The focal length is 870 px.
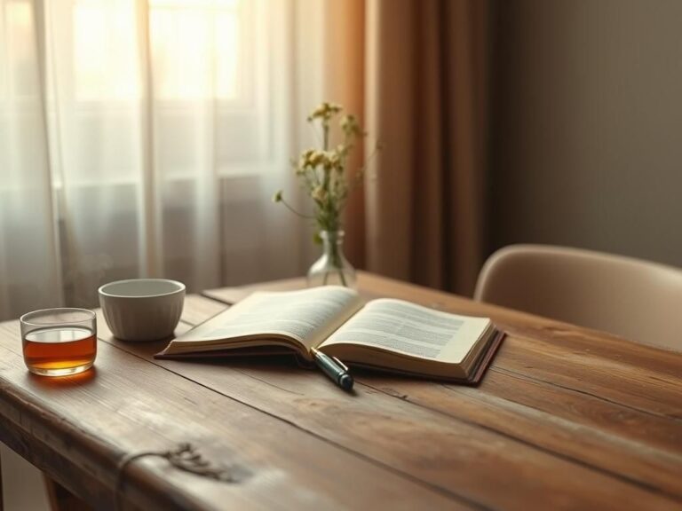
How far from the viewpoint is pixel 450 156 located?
259cm

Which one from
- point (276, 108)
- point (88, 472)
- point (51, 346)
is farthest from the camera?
point (276, 108)

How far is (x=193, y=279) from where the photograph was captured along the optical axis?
225 centimetres

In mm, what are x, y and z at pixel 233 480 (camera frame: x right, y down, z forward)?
(-101, 213, 825)

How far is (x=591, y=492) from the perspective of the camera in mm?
812

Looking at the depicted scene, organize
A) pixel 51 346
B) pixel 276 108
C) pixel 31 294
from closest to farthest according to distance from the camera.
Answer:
pixel 51 346 → pixel 31 294 → pixel 276 108

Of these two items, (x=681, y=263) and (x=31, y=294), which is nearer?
(x=31, y=294)

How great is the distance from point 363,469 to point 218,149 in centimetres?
154

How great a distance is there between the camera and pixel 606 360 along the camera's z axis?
1.25 m

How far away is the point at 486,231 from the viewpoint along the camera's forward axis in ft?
9.25

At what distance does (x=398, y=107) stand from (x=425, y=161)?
0.61 ft

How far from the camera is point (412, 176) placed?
8.32 ft

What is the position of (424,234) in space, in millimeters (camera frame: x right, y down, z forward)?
(247, -62, 2588)

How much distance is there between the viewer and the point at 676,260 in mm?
2354

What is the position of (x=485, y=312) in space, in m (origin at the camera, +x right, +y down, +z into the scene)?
(0.25, 0.10, 1.52)

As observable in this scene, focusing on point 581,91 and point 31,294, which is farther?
point 581,91

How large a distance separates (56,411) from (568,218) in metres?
1.91

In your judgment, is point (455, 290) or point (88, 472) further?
point (455, 290)

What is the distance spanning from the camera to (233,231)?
232 centimetres

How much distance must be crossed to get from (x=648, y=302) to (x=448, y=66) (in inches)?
46.1

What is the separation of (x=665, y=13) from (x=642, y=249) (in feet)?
2.09

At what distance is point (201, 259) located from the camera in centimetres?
224

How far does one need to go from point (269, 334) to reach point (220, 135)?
3.87 feet
